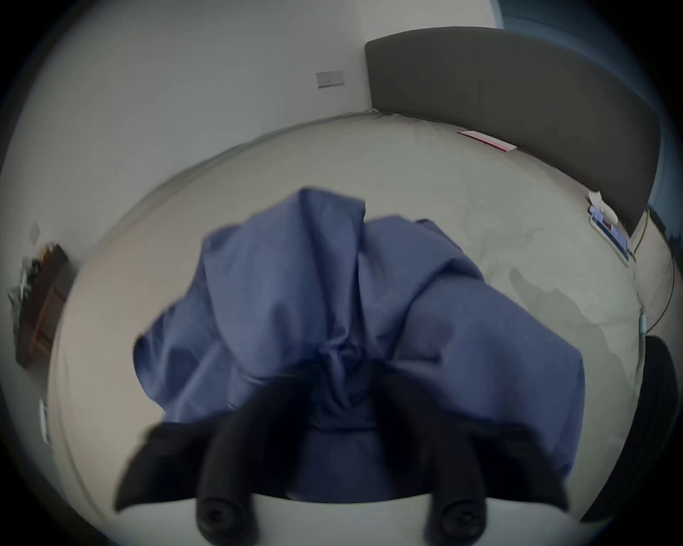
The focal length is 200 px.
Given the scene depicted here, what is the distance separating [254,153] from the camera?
52.8 centimetres

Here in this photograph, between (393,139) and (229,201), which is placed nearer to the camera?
(229,201)

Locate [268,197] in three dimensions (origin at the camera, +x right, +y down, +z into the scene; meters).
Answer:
(-0.118, -0.122, 0.296)

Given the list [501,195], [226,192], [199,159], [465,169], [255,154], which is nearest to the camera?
[501,195]

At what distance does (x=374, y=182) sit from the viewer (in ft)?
0.937

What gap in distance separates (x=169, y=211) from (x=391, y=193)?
511 mm

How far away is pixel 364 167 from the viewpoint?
328 mm

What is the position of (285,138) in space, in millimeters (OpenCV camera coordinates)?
(-201, -479, 594)

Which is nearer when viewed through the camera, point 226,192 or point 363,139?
point 226,192

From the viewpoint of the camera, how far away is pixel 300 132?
631 millimetres

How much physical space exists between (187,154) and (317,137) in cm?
76.1

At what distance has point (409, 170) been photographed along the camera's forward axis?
0.310 meters

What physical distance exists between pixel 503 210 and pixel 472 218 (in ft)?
0.248

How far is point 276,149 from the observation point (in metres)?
0.504

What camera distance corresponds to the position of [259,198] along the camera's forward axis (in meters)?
0.298

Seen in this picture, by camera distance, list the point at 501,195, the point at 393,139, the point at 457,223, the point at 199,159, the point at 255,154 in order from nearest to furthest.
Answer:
the point at 457,223 < the point at 501,195 < the point at 393,139 < the point at 255,154 < the point at 199,159

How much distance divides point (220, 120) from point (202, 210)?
32.58 inches

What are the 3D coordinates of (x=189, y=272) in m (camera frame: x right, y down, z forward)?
(-0.191, -0.002, 0.208)

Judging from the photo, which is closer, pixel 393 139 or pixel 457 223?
pixel 457 223

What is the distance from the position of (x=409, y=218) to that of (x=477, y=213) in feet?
0.333

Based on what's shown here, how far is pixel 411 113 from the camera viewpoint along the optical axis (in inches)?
31.99

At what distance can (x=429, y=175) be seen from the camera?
29.2 cm

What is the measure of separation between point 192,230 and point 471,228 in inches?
16.07
